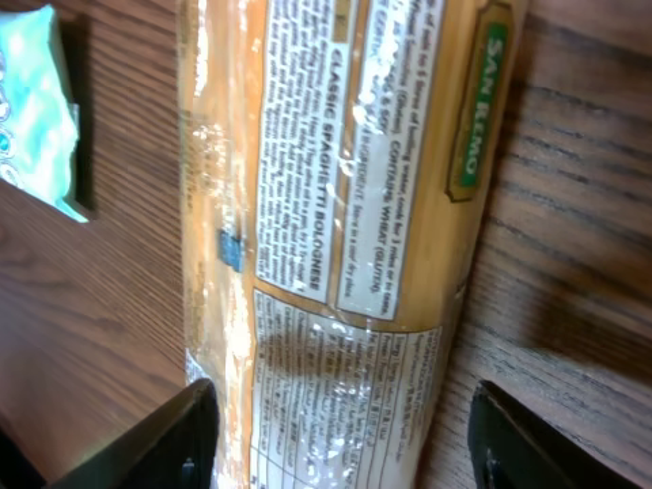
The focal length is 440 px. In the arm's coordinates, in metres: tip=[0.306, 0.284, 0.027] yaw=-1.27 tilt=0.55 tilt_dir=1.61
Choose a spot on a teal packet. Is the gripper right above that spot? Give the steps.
Teal packet: pixel (2, 124)
Going straight down, the gripper lands at: (347, 396)
Error right in the image ≈ -0.166 m
Error up in the image ≈ 0.056 m
Image right, in the arm's axes = (cos(yaw), sin(yaw)) = (cos(-1.27), sin(-1.27)) = (0.296, -0.955)
Image up, in the arm's axes = (-sin(yaw), cos(yaw)) = (0.955, 0.296)
Move = error right × image right + error up × image up = -0.166 × (0.296, -0.955) + 0.056 × (0.955, 0.296) = (0.004, 0.175) m
Goal = tip + move = (0.306, 0.284) + (0.004, 0.175) = (0.310, 0.459) m
Length of the move = √(0.004² + 0.175²) = 0.175 m
Lined up (within 0.02 m)? 0.175 ≥ 0.02, so no
